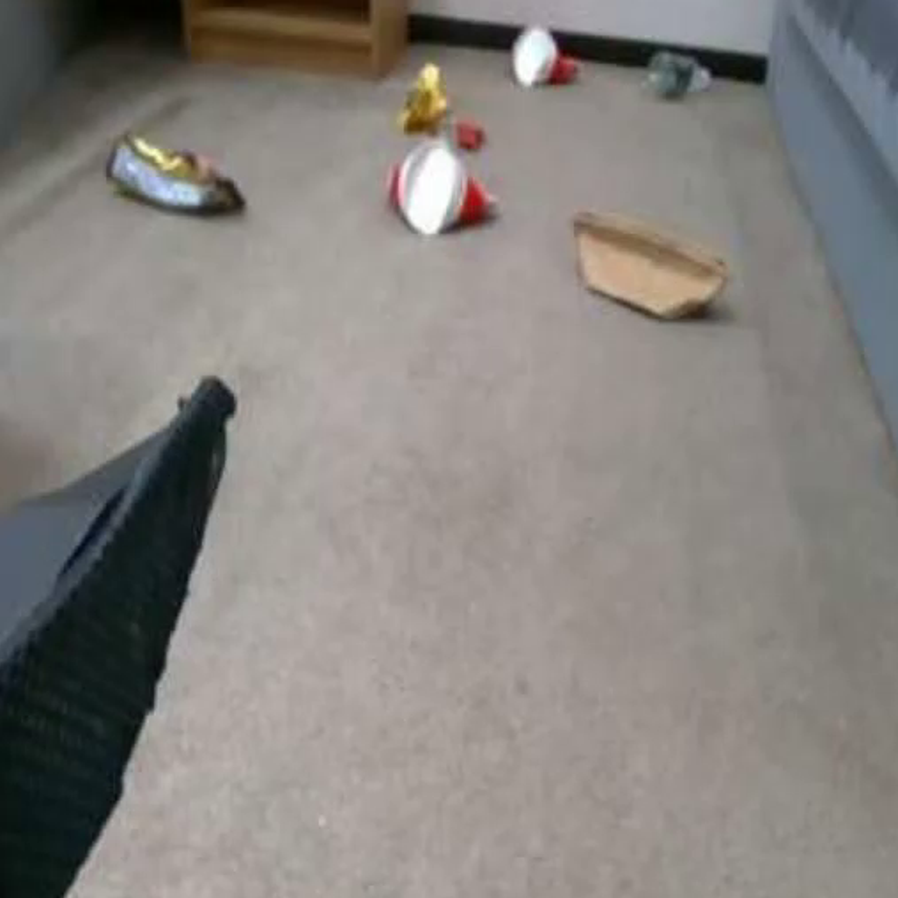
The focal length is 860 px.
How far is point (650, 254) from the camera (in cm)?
105.0
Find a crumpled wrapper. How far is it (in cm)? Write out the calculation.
Location: (172, 174)
Edge pixels: (107, 158), (243, 204)
Size in pixels = √((243 − 107)² + (204 − 158)²) = 144 px
Real size ≈ 19.5 cm
Distance = focal length × real size ÷ size in pixels = 860 × 19.5 ÷ 144 = 116.5 cm
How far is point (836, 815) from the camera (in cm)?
52.1
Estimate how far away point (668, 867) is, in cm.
48.8
